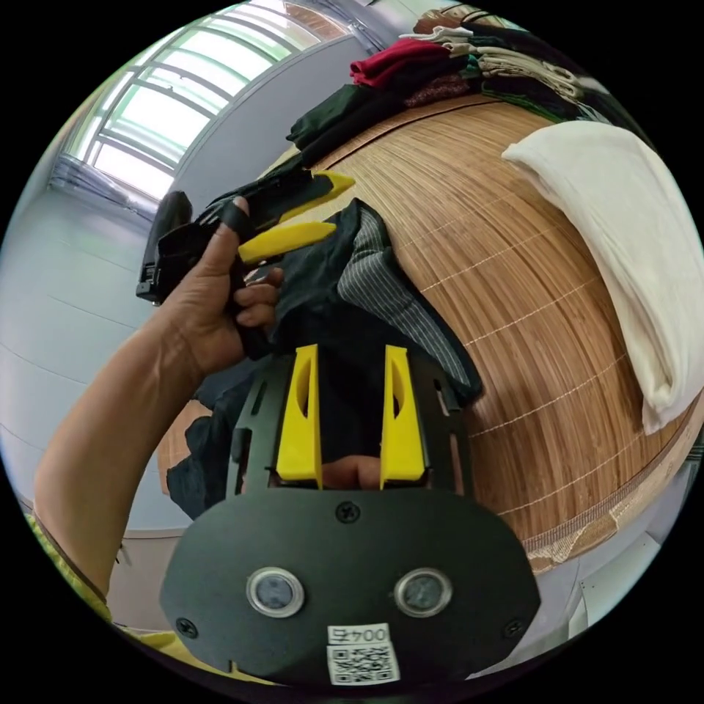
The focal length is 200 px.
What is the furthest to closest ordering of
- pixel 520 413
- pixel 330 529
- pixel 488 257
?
pixel 488 257 → pixel 520 413 → pixel 330 529

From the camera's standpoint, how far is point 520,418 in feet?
0.407

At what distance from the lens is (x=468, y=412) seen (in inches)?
5.81

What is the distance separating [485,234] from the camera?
6.78 inches

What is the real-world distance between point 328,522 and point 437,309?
19.0cm

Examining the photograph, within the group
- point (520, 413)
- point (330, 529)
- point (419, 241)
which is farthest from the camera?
point (419, 241)

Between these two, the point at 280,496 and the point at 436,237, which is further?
the point at 436,237

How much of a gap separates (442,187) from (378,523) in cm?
35.4

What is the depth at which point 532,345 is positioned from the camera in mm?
131

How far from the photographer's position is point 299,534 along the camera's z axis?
40mm

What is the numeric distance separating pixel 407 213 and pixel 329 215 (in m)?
0.172

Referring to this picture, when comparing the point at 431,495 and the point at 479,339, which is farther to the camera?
the point at 479,339

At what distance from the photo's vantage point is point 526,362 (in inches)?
5.17

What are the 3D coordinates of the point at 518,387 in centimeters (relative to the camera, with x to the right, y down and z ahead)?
(13.0, 2.4, 13.1)

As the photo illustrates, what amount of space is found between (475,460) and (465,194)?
0.304 m

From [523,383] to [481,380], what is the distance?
36 mm

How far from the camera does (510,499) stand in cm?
10.7

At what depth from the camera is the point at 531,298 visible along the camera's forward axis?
137 mm

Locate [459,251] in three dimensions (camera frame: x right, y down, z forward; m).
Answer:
(0.113, -0.113, 0.186)

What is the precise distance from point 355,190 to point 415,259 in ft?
0.801

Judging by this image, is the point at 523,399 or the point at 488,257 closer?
the point at 523,399

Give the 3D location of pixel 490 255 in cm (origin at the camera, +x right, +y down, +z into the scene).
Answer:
(13.9, -10.3, 16.5)

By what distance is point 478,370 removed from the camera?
15.2cm
